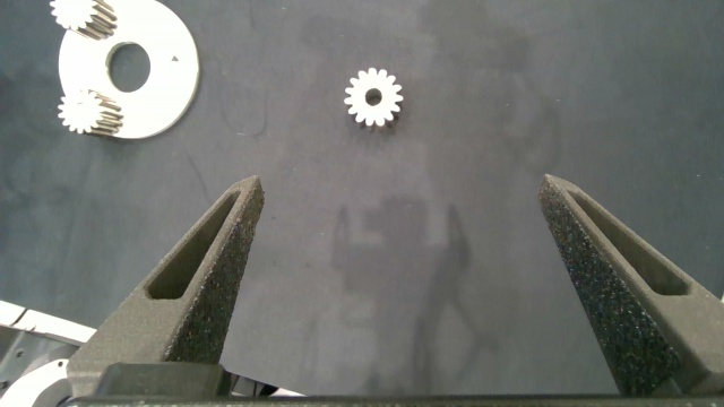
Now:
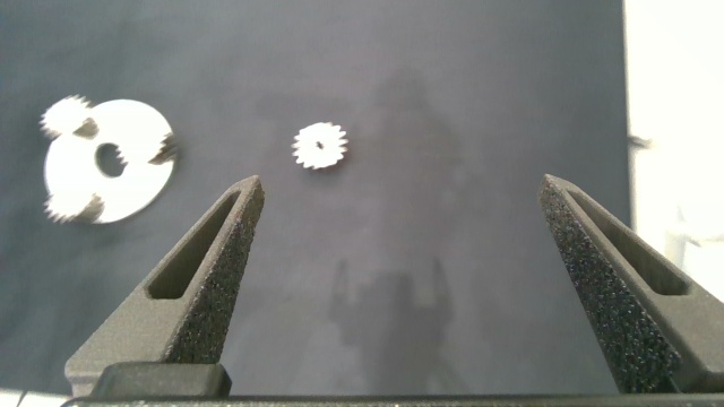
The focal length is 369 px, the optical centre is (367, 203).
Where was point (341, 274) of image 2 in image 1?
[371, 249]
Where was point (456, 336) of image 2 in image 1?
[485, 340]
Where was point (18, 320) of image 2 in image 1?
[27, 230]
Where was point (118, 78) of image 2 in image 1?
out of view
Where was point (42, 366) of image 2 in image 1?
[47, 278]
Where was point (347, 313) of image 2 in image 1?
[371, 293]
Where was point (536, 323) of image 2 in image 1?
[579, 346]
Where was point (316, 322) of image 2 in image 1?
[335, 295]
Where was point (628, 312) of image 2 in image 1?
on the gripper
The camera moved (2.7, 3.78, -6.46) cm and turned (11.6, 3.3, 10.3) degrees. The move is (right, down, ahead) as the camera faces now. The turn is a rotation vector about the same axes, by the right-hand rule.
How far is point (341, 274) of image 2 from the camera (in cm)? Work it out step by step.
In image 1: (371, 249)
Lens distortion: small
Corrected for the turn = (371, 249) rotated by (-11.6, -3.3, -10.3) degrees = (365, 328)
Disparity in y = 328 − 274 = 54 px
Pixels from centre = 328 − 203 = 125 px
Depth = (focal length × move down − pixels from centre × move ahead) / disparity = (369 × 3.78 − 125 × (-6.46)) / 54 = (1394.82 − (-807.5)) / 54 = 2202.32 / 54 = 40.8 cm
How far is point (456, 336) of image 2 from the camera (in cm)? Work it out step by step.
In image 1: (485, 340)
Lens distortion: small
Corrected for the turn = (485, 340) rotated by (-11.6, -3.3, -10.3) degrees = (503, 405)
Disparity in y = 405 − 336 = 69 px
Pixels from centre = 405 − 203 = 202 px
Depth = (focal length × move down − pixels from centre × move ahead) / disparity = (369 × 3.78 − 202 × (-6.46)) / 69 = (1394.82 − (-1304.92)) / 69 = 2699.74 / 69 = 39.1 cm
